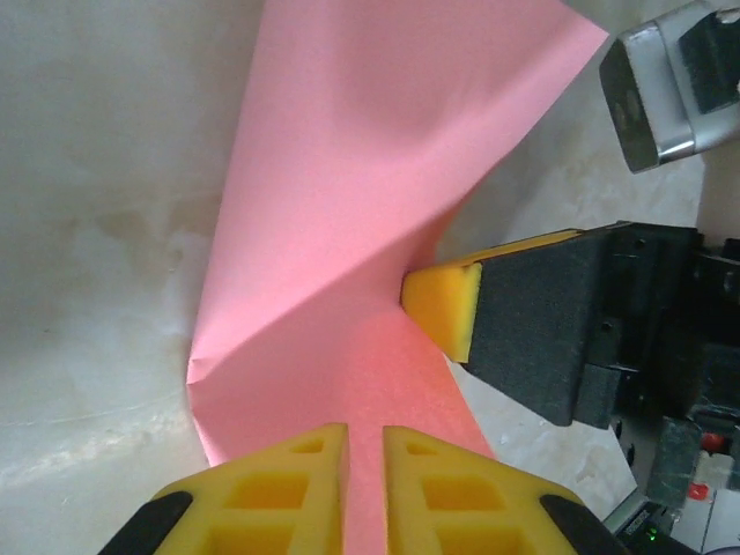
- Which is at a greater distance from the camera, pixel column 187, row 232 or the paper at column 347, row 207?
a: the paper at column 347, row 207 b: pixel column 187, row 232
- a
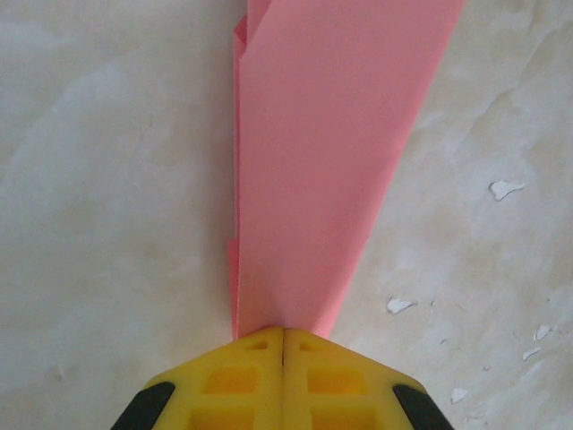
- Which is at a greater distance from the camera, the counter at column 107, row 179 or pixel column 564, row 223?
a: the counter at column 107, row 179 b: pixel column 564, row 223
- b
